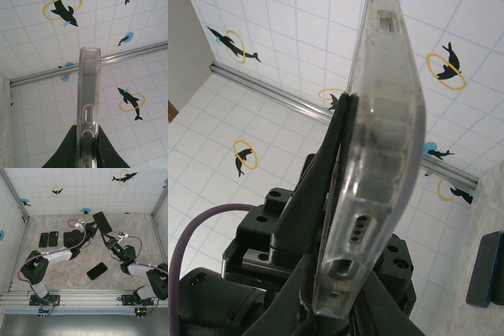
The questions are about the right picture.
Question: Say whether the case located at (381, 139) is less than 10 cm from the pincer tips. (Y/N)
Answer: Y

